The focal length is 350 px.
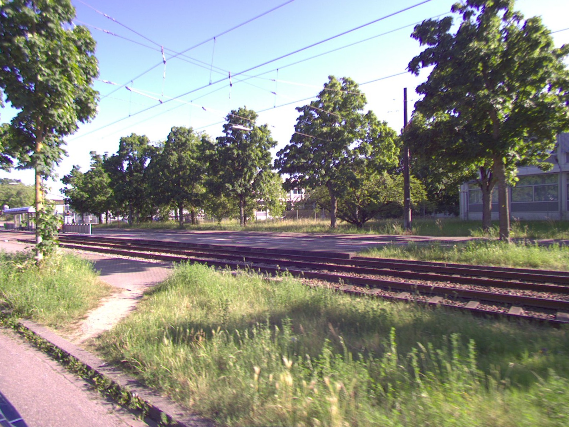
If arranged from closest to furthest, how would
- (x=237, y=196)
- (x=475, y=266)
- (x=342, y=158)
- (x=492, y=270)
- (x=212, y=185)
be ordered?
(x=492, y=270) → (x=475, y=266) → (x=342, y=158) → (x=212, y=185) → (x=237, y=196)

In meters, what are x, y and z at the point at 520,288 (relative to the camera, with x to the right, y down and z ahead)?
(5.12, 1.59, 7.97)

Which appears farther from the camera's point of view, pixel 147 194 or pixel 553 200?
pixel 147 194

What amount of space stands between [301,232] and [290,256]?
18.0 metres

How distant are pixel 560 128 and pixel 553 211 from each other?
87.1ft

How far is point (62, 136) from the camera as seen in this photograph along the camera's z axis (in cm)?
847

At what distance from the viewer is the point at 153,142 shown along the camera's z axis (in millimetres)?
51190

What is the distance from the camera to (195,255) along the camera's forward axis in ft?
50.5

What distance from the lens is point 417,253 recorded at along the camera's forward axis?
41.3ft

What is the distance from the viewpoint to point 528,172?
33.4 m

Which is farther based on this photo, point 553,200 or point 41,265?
point 553,200

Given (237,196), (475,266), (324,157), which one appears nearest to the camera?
(475,266)

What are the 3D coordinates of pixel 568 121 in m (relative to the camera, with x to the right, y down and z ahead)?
(8.47, -2.67, 10.98)

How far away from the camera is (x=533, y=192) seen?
110ft

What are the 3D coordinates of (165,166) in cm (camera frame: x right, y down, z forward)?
(-1498, -573, 4396)

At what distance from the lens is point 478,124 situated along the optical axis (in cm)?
1247

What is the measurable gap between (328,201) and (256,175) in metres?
10.4

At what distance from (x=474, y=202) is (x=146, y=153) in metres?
44.9

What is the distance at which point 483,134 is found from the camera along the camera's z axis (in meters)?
12.2

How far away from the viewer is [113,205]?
60027 mm

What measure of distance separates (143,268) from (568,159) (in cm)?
3606

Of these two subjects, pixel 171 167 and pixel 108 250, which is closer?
pixel 108 250

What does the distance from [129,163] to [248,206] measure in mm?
24418
